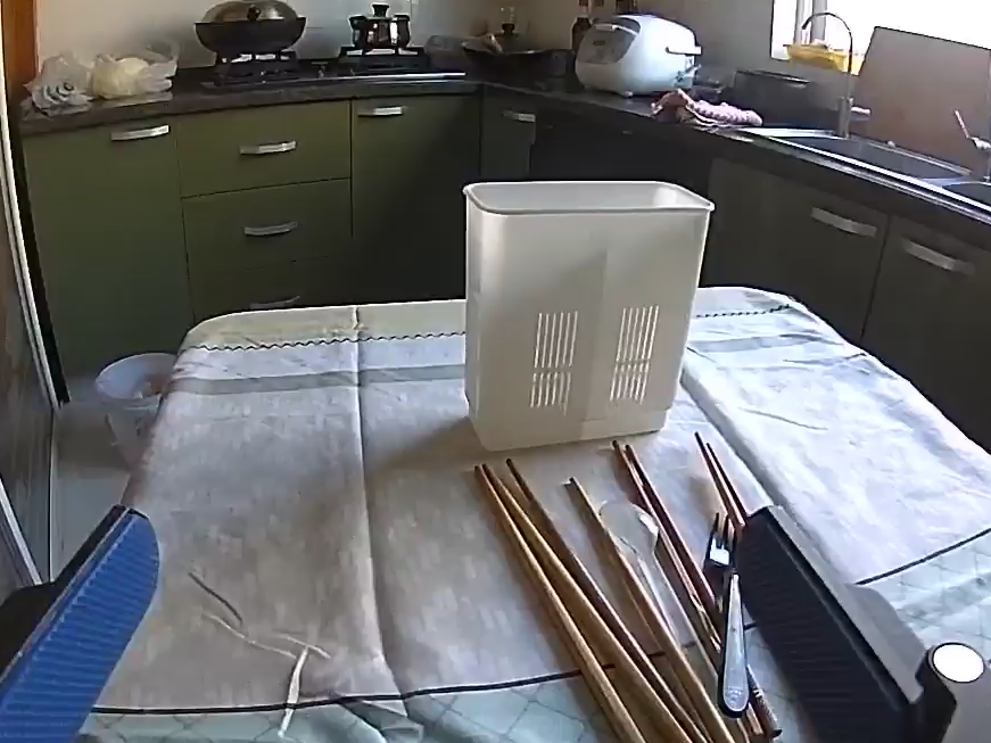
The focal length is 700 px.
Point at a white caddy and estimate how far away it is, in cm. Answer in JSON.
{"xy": [583, 322], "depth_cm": 40.8}
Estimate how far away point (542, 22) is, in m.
2.315
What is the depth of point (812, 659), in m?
0.078
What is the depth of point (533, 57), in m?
2.042
